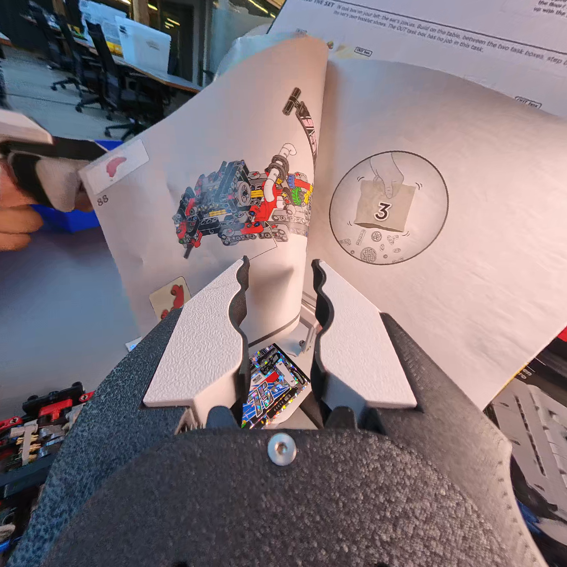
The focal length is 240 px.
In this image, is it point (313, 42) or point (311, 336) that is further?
point (311, 336)

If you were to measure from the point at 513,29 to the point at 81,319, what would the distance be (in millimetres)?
519

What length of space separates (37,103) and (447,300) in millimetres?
5160

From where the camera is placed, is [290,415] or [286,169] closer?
[286,169]

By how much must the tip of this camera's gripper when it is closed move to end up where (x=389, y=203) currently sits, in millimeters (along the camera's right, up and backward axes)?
(82, 47, -31)

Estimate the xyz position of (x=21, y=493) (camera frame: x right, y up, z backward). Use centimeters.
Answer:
(-19.2, -15.4, -17.4)

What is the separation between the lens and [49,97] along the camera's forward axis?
3543 mm

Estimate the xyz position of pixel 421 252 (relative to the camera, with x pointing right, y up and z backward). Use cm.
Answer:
(10.0, 2.3, -17.4)

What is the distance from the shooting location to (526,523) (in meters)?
0.227

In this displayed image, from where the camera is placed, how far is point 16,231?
0.679ft

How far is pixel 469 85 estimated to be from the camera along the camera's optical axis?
163mm

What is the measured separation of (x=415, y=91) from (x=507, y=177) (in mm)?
90

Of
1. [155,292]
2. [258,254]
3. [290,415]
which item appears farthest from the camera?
[290,415]

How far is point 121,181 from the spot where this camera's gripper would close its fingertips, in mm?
130

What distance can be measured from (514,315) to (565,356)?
0.094 metres

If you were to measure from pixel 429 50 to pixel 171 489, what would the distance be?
0.962 ft

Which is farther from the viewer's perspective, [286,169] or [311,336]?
[311,336]

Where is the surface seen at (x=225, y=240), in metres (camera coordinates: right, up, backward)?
(-0.038, 0.028, -0.157)

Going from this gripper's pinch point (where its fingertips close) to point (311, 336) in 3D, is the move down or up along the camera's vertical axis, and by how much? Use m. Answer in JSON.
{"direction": "down", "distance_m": 0.085}

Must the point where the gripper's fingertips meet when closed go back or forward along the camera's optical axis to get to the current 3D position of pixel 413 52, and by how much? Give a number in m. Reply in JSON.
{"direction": "forward", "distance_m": 0.037}

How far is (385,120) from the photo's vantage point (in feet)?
0.606

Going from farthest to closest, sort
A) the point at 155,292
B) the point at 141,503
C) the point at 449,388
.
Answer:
1. the point at 155,292
2. the point at 449,388
3. the point at 141,503

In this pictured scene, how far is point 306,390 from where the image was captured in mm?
320

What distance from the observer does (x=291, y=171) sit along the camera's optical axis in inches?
6.08

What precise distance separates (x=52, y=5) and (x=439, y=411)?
779.6cm

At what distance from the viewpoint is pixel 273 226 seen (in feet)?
0.493

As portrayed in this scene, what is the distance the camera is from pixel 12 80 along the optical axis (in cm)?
353.2
